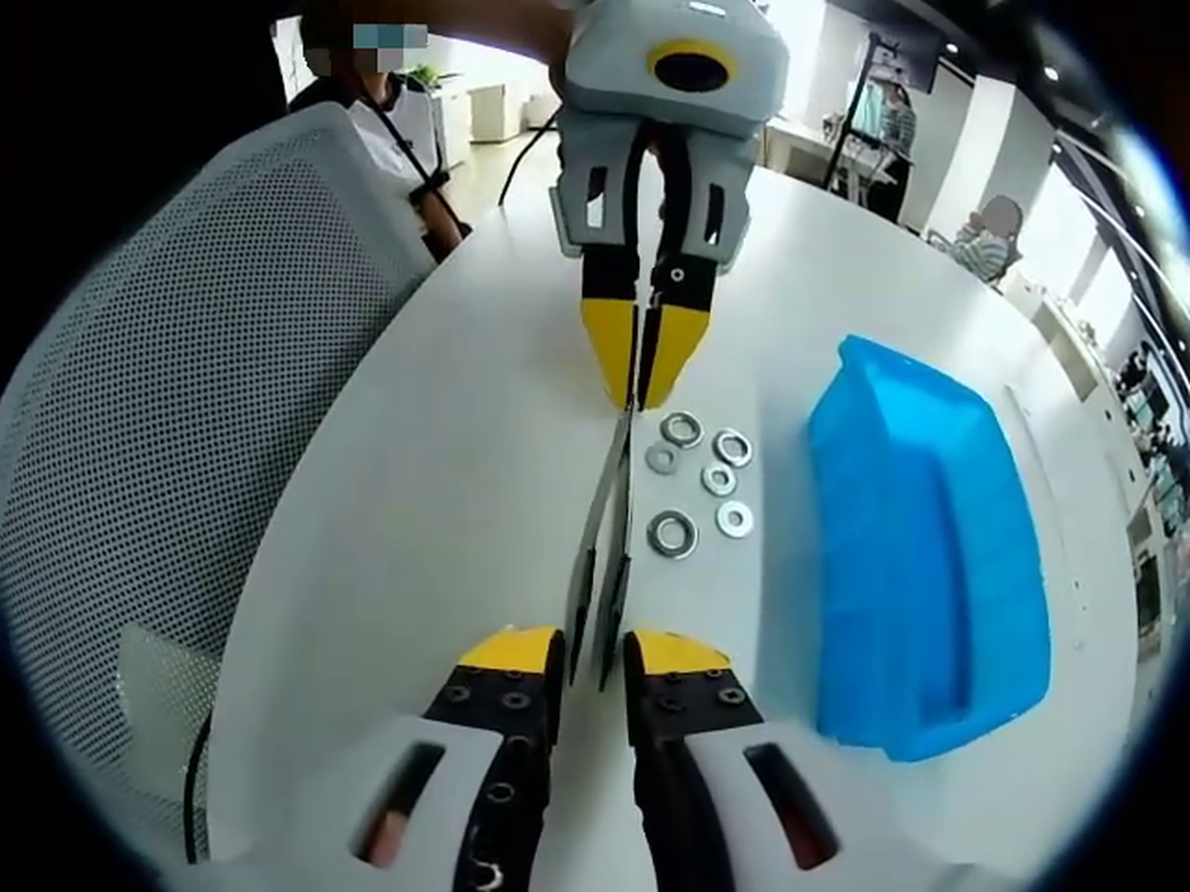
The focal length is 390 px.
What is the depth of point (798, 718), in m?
0.11
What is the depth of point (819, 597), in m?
0.13
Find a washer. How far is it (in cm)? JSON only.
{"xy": [672, 519], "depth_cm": 14.9}
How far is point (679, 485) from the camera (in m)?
0.16
